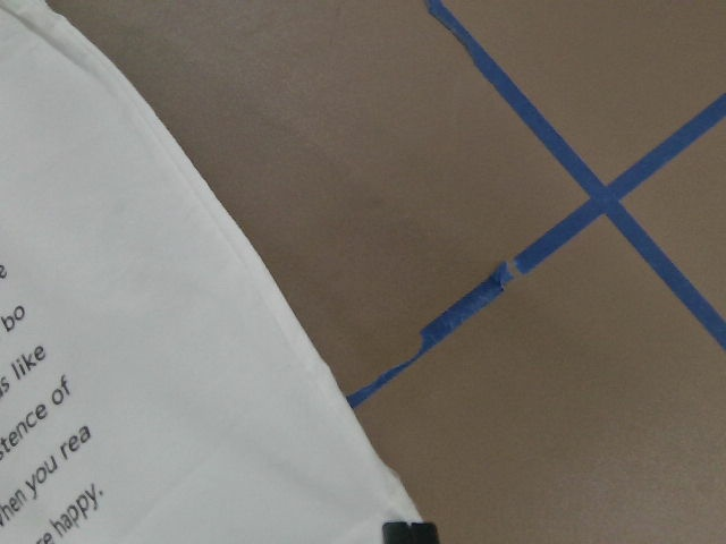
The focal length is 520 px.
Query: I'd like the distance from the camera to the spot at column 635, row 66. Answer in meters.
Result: 0.289 m
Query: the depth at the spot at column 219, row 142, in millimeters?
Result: 287 mm
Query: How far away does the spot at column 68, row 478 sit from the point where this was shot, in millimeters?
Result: 247 mm
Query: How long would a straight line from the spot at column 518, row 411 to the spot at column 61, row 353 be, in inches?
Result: 8.9 in
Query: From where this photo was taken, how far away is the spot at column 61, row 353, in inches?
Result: 10.1 in
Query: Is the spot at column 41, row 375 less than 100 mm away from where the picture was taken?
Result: no
